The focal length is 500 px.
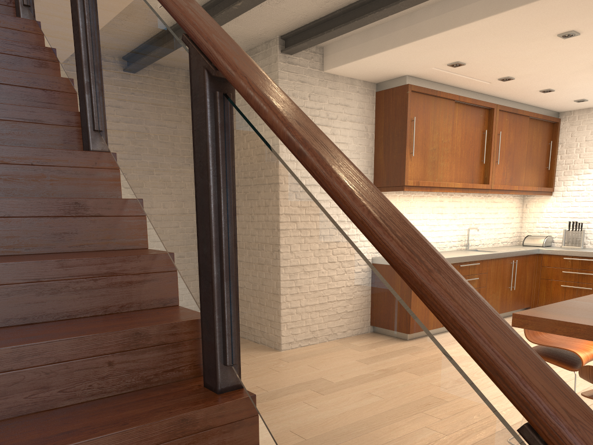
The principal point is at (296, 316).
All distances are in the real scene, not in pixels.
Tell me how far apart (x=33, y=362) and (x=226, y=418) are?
0.52m

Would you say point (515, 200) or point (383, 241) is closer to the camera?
point (383, 241)

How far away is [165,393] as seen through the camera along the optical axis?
1.48 metres

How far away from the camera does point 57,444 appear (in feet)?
3.78

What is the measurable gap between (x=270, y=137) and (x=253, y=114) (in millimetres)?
382

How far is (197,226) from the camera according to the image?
143 cm

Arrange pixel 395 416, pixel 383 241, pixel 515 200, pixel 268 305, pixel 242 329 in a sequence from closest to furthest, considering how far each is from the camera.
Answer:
1. pixel 383 241
2. pixel 395 416
3. pixel 268 305
4. pixel 242 329
5. pixel 515 200

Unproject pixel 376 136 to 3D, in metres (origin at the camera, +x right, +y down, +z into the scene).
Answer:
(0.89, -2.00, 5.61)

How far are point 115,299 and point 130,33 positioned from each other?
0.90 meters

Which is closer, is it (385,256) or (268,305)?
(385,256)

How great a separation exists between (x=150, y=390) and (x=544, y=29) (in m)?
4.17

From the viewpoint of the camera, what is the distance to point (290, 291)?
119cm

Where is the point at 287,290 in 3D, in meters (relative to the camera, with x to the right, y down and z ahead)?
(-0.02, -0.06, 1.20)

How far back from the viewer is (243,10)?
3.74 metres

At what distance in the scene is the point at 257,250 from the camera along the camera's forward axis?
4.17 feet

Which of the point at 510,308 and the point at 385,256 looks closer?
the point at 385,256

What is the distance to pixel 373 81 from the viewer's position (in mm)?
5464

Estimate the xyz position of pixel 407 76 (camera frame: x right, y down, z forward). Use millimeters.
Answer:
(1150, -2473, 5208)

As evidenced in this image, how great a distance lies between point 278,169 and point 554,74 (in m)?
5.32

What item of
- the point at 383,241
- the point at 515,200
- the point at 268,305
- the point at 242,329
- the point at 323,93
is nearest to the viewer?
the point at 383,241

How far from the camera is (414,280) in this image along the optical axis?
84cm

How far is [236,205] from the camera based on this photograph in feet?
4.34

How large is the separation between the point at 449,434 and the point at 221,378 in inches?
29.8
